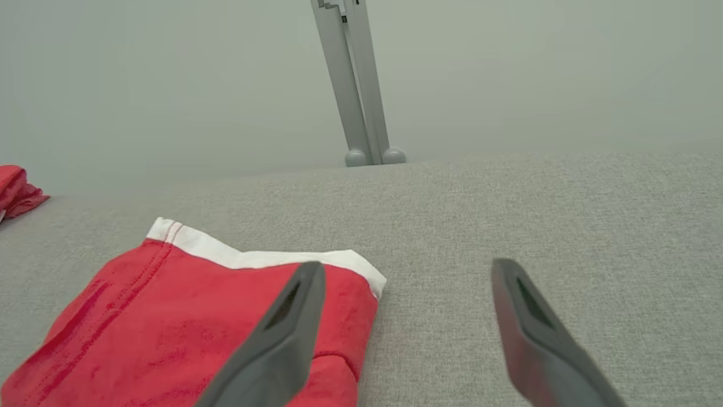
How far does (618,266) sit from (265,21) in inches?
23.81

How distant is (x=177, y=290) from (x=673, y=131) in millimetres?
731

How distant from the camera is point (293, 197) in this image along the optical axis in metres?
0.412

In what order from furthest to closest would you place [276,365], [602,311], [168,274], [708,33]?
[708,33] > [168,274] > [602,311] > [276,365]

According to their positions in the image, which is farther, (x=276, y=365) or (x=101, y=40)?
(x=101, y=40)

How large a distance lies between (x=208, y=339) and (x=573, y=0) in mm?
613

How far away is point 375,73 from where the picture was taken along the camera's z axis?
67.9cm

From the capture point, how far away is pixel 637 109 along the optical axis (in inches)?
24.76

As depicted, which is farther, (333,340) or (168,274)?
(168,274)

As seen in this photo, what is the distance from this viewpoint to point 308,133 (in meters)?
0.765

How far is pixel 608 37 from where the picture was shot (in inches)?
22.99

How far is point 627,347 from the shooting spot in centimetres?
21.1

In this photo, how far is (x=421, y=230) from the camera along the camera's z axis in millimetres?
325

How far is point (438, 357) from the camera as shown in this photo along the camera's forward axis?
0.228 meters

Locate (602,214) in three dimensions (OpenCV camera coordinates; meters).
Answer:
(0.182, 0.008, 0.305)

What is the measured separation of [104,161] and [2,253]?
48.8cm

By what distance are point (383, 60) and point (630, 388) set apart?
0.572 m

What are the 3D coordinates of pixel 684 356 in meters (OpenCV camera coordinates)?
(0.169, 0.079, 0.201)

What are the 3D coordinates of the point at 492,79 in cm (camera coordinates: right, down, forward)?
(20.2, -18.9, 64.7)

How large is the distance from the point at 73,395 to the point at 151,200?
298 millimetres

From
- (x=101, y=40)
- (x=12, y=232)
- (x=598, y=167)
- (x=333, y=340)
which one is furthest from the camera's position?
(x=101, y=40)

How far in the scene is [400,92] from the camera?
688mm
